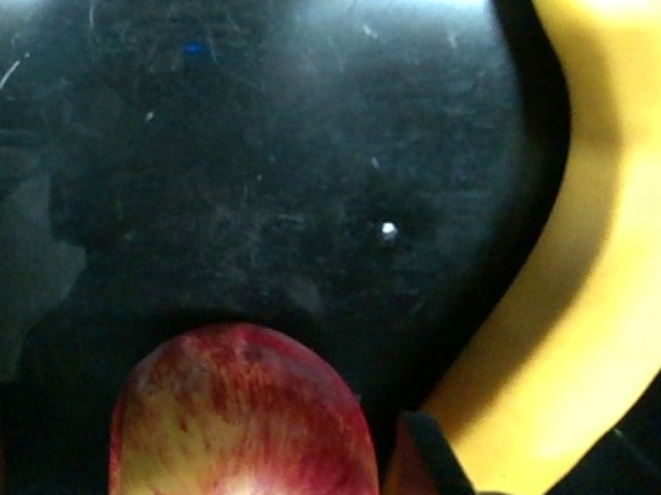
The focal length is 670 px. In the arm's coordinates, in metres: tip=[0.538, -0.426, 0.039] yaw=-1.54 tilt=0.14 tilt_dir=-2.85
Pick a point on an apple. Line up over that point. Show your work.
Apple: at (239, 466)
Spot straight below the gripper: (200, 449)
Error right in the image ≈ 0.009 m
Error up in the image ≈ 0.010 m (as if seen from straight overhead; perspective puts the point's pixel below the landing spot)
Image right, in the arm's axes = (cos(yaw), sin(yaw)) = (cos(-1.54), sin(-1.54)) = (0.031, -1.000)
Image up, in the arm's axes = (-sin(yaw), cos(yaw)) = (1.000, 0.031)
Move = error right × image right + error up × image up = 0.009 × (0.031, -1.000) + 0.010 × (1.000, 0.031) = (0.010, -0.009) m
New position = tip + move = (0.538, -0.426) + (0.010, -0.009) = (0.548, -0.435) m
Distance to move = √(0.010² + (-0.009)²) = 0.013 m
Lined up before moving (within 0.02 m)? 0.013 < 0.02, so yes
